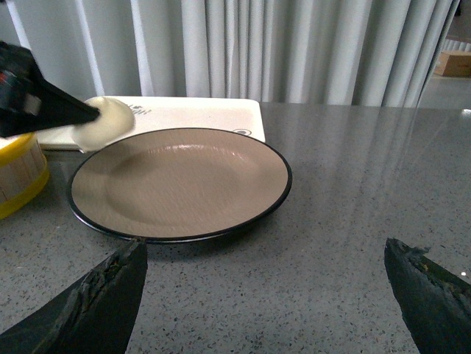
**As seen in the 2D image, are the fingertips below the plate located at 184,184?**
yes

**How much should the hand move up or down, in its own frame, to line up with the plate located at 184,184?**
10.0cm down

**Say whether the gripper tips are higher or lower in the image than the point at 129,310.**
higher

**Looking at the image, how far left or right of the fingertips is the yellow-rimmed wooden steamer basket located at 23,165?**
24.5cm to the left

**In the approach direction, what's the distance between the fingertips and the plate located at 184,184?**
20.7cm

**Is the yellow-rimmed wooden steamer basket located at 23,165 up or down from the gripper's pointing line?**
down

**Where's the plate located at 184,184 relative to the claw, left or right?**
left

